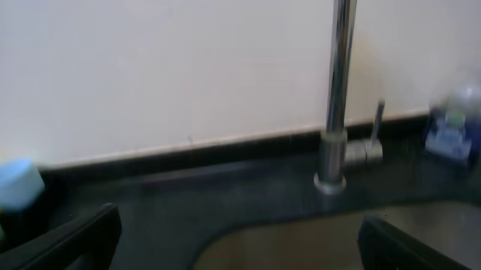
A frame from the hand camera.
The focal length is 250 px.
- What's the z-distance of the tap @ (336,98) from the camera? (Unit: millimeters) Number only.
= 312
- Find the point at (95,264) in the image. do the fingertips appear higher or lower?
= higher
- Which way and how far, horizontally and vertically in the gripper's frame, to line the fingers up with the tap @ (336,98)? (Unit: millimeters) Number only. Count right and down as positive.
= +118, +28
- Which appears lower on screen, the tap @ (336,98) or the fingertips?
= the fingertips
